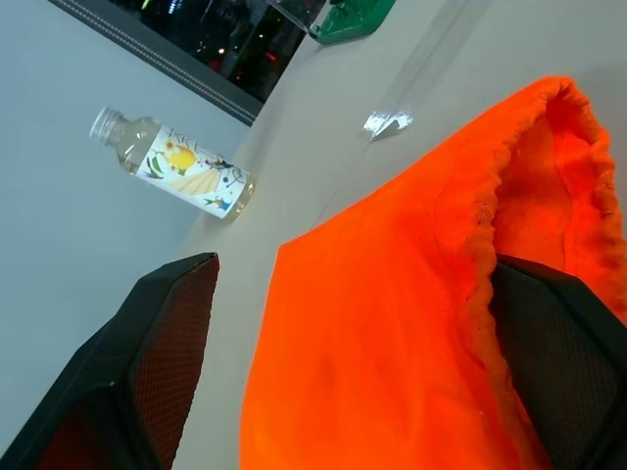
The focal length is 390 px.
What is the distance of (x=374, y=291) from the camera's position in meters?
0.133

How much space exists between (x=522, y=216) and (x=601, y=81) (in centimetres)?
6.8

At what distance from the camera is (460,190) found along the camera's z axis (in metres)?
0.095

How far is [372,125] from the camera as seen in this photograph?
0.271 meters

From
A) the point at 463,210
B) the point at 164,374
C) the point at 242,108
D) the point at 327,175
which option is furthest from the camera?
the point at 242,108

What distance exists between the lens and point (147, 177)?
396 millimetres

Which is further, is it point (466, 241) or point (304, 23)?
point (304, 23)

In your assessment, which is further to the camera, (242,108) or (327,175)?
(242,108)

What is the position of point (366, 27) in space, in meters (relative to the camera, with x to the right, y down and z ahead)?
(0.050, -0.192, 0.351)

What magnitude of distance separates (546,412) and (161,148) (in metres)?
0.389

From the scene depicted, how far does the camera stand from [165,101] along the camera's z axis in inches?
28.16

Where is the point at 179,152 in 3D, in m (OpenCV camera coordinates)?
(-0.135, -0.086, 0.392)

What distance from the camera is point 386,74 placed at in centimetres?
28.8

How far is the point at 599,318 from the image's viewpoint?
0.065 metres

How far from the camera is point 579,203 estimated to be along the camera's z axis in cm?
10.1

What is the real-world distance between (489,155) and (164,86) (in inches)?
29.10

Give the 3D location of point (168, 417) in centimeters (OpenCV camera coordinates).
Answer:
(-2.5, 3.2, 6.7)

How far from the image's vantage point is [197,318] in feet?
0.274

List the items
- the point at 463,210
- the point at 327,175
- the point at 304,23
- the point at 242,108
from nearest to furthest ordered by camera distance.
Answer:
1. the point at 463,210
2. the point at 327,175
3. the point at 304,23
4. the point at 242,108

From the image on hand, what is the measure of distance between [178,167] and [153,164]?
25mm

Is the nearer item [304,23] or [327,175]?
[327,175]

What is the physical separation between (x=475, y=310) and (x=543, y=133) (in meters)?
0.059
